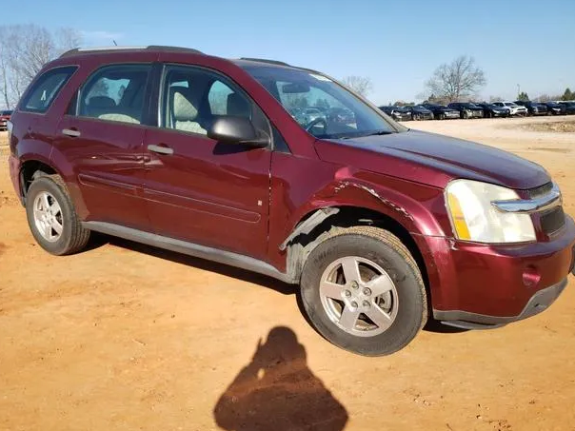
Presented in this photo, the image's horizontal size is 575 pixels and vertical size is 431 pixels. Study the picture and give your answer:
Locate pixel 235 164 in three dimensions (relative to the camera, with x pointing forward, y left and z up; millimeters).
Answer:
(3272, 346, 343)

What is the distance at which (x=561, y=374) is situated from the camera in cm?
278

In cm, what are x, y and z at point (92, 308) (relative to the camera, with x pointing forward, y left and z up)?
(360, 143, -68)

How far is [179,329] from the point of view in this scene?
330 centimetres

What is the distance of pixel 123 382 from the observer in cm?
270

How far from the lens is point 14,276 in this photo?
13.8 ft

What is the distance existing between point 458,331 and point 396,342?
675mm

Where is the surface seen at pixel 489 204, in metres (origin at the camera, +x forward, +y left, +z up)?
(2.66, -1.09, 0.06)

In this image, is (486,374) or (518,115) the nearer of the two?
(486,374)

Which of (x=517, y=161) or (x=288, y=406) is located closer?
(x=288, y=406)

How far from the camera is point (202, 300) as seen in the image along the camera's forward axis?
12.3 ft

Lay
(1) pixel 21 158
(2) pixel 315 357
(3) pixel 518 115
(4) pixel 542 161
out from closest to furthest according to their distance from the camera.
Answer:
1. (2) pixel 315 357
2. (1) pixel 21 158
3. (4) pixel 542 161
4. (3) pixel 518 115

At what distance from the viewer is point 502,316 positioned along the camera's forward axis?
8.76 feet

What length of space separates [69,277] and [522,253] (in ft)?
11.5

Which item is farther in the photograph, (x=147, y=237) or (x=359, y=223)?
(x=147, y=237)

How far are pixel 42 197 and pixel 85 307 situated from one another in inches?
58.2

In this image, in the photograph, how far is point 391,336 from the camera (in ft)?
9.42

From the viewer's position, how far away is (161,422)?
237cm

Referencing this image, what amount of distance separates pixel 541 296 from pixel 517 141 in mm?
18355

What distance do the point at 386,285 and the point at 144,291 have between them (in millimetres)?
2025

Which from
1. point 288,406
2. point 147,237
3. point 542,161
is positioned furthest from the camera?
point 542,161

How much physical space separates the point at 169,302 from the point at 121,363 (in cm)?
88

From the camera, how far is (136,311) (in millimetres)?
3567
